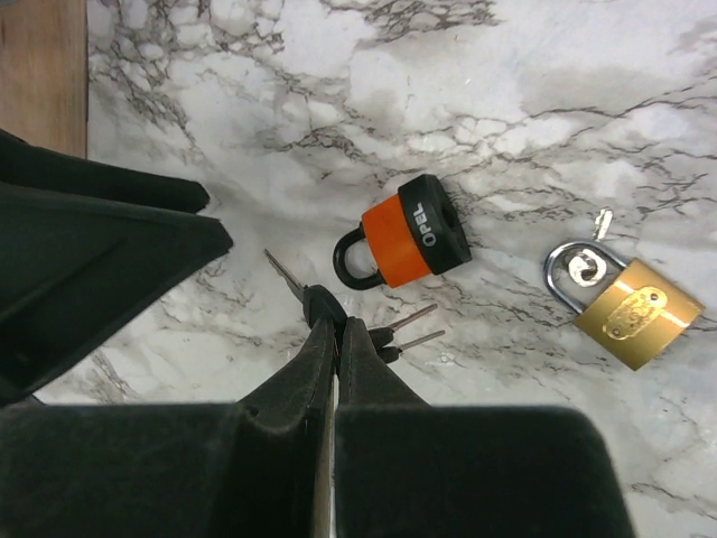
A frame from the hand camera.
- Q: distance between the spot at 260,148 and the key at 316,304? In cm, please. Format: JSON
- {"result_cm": 15.4}
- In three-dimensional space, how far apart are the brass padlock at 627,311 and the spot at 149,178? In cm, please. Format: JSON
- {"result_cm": 22.3}
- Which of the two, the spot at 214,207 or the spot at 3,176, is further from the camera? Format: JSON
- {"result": "spot at 214,207"}
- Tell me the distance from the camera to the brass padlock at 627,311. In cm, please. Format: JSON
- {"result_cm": 17.8}
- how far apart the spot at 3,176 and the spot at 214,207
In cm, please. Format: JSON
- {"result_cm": 12.0}
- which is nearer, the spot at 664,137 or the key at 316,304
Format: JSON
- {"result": "key at 316,304"}
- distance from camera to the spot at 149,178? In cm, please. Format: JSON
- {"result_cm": 21.2}
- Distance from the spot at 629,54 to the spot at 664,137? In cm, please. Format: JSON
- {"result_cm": 3.7}
